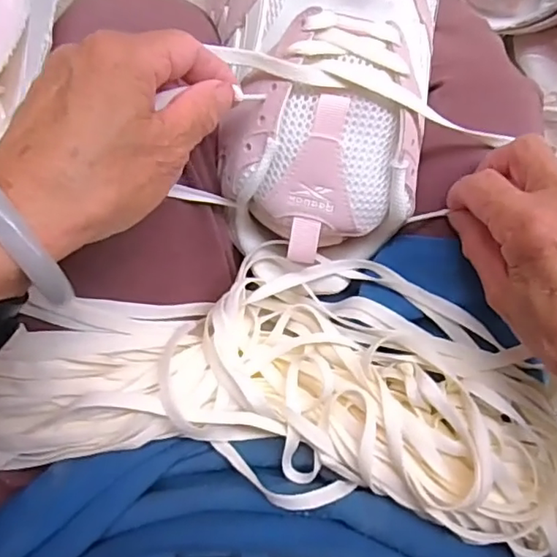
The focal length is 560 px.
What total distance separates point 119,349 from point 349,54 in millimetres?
195

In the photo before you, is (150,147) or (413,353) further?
(413,353)

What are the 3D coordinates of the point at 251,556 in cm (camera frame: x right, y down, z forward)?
(-1.1, 12.2, 26.2)

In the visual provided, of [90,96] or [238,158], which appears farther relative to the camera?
[238,158]

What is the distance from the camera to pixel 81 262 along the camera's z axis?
0.912 feet

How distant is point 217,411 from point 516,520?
17.0cm

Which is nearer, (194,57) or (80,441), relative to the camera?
(194,57)

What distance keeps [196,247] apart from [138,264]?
0.04 meters

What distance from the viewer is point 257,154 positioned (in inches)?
11.22

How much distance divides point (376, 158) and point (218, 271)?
0.390 ft

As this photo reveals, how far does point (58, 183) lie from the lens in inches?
7.62

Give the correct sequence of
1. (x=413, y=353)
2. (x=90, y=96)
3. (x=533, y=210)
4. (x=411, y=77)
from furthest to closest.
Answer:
(x=413, y=353) > (x=411, y=77) > (x=533, y=210) > (x=90, y=96)

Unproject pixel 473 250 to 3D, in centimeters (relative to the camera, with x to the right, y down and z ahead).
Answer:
(10.1, -1.5, 28.5)

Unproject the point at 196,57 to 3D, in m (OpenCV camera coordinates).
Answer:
(-0.036, -0.099, 0.245)

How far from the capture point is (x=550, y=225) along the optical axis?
0.23 metres

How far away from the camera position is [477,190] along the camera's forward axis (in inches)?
10.52

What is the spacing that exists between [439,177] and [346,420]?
14.8cm

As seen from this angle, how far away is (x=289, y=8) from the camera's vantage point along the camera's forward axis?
0.28 m

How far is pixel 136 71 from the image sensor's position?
213 millimetres

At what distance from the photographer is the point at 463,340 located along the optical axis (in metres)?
0.32

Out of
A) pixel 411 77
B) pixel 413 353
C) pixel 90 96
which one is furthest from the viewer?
pixel 413 353

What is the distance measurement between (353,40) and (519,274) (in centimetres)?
14.0

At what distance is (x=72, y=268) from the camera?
10.84 inches
